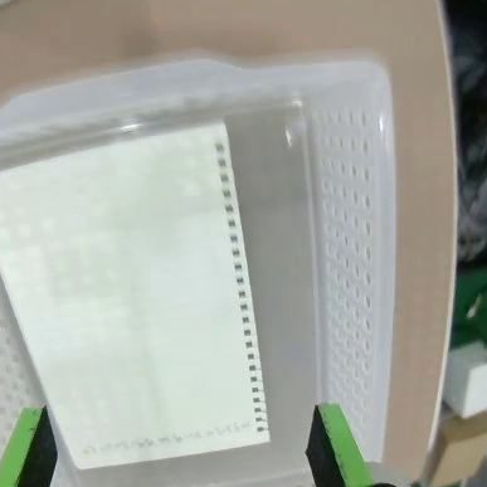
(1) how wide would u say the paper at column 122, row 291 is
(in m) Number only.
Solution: 0.139
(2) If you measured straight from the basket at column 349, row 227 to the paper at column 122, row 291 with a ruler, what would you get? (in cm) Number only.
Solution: 12.9
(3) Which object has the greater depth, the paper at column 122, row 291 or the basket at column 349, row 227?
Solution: paper
